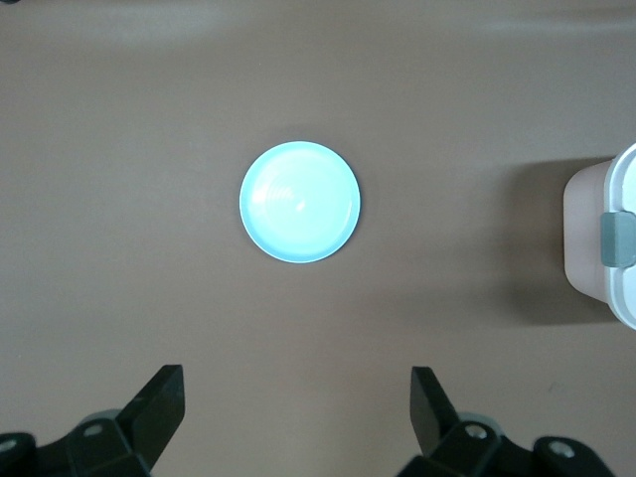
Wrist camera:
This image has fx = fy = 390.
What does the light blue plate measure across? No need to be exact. Approximately 19 centimetres.
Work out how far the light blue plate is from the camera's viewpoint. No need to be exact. 60 centimetres from the camera.
